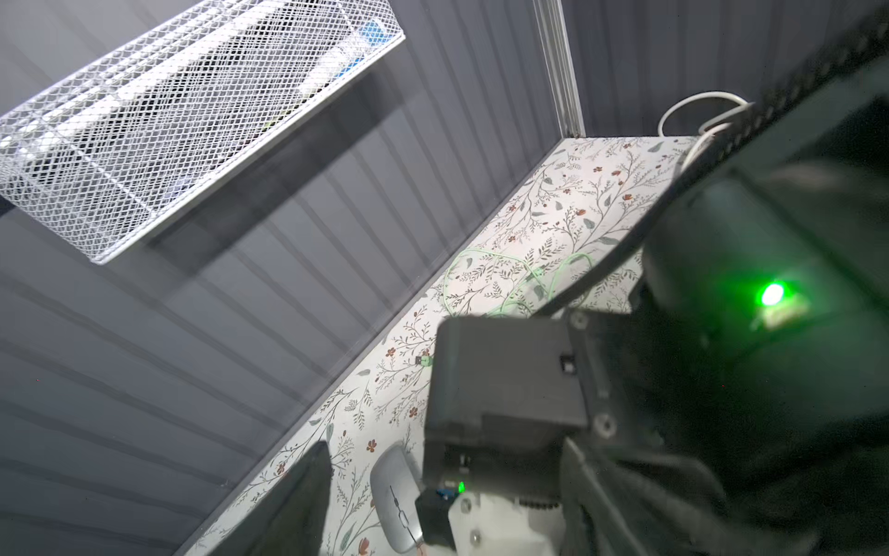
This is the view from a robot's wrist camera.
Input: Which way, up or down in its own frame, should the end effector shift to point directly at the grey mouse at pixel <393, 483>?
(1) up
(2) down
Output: 2
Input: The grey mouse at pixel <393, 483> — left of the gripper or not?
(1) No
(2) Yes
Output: 2
